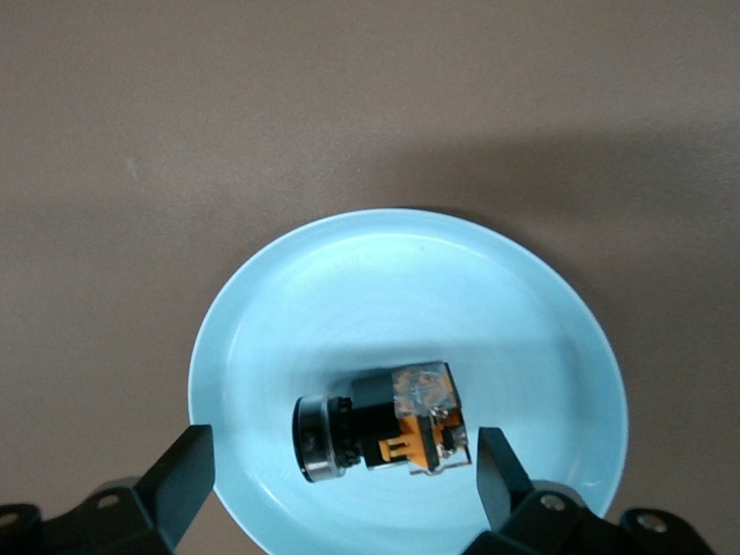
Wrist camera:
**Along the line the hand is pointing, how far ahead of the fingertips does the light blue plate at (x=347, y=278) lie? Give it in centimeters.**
3.4

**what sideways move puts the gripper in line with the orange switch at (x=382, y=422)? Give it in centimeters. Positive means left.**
-1.4

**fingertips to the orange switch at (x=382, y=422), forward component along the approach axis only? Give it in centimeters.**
0.7

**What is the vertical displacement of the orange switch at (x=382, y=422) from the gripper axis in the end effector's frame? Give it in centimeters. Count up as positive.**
0.8

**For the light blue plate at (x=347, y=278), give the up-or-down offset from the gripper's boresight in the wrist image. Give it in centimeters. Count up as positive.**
6.1

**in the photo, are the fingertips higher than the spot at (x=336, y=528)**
yes

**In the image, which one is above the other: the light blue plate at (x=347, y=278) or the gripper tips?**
the light blue plate at (x=347, y=278)

